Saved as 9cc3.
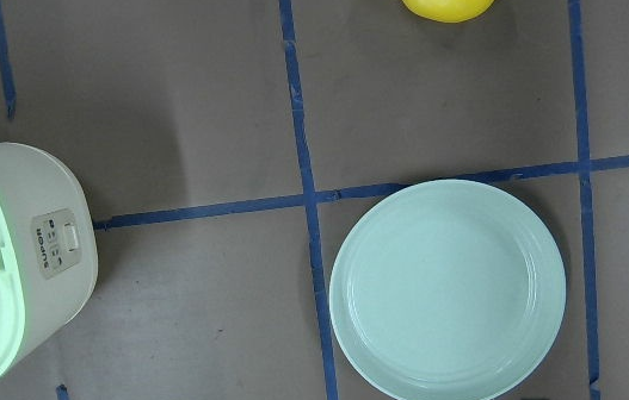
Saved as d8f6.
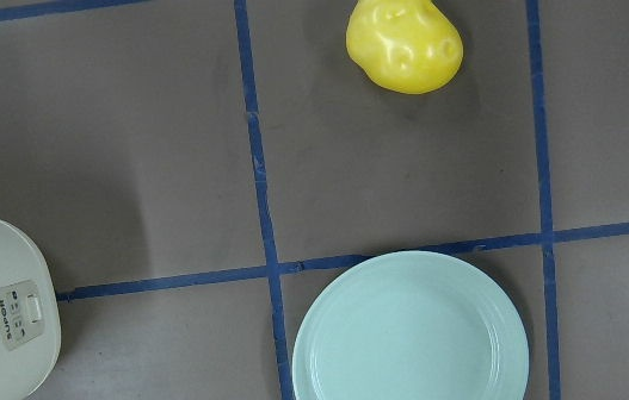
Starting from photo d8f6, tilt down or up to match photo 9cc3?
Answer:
down
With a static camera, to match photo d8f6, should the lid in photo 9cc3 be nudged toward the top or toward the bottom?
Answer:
toward the bottom
